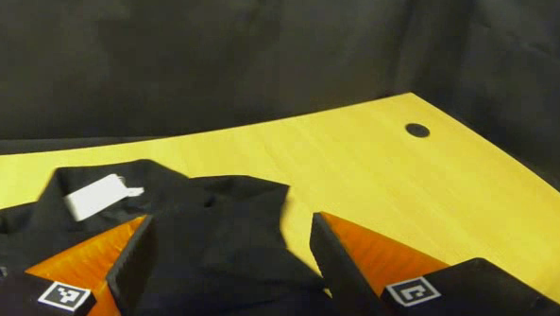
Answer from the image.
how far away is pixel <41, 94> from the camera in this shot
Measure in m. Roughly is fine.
0.41
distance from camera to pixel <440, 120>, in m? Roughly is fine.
0.56
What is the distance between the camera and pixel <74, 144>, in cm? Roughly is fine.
49
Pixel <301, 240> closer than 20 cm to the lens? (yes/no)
no
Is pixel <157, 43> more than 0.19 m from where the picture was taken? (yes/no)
yes
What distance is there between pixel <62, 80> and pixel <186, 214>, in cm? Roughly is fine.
36
